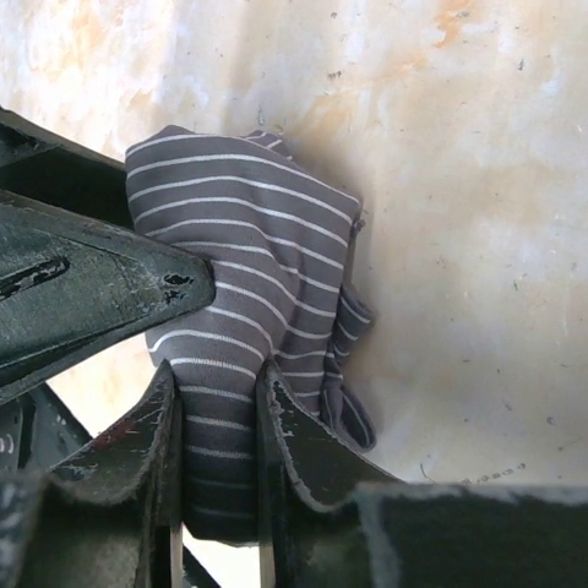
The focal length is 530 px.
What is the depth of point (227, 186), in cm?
14.2
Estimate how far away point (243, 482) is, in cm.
12.4
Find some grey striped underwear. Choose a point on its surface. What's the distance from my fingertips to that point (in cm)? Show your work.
Where the fingertips would meet: at (227, 370), depth ≈ 14.9 cm
Grey striped underwear: at (228, 202), depth ≈ 14.1 cm
Ahead = object depth - fingertip depth = 14.1 - 14.9 = -0.8 cm
Right of the fingertips ≈ 0.0 cm
Down from the fingertips ≈ -4.6 cm
Total distance = √(ahead² + right² + down²) = √((-0.8)² + 0.0² + (-4.6)²) = 4.7 cm
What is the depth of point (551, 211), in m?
0.116
